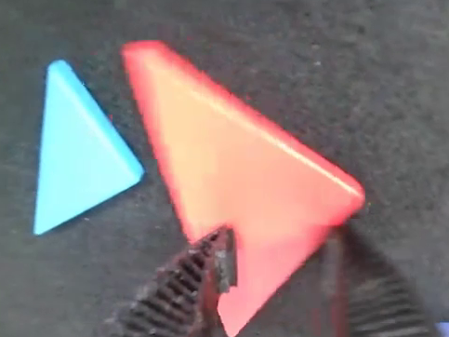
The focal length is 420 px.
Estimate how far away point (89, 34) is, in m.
0.104
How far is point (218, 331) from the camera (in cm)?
15.2
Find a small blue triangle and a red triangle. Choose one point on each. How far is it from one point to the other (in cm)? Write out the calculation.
Small blue triangle: pixel (88, 165), depth ≈ 11.8 cm
Red triangle: pixel (233, 170), depth ≈ 11.5 cm
Gap across the image ≈ 4.1 cm
Depth gap = 11.8 - 11.5 = 0.3 cm
Distance = √(gap across the image² + depth gap²) = √(4.1² + 0.3²) = 4.1 cm
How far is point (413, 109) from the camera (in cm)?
10.8
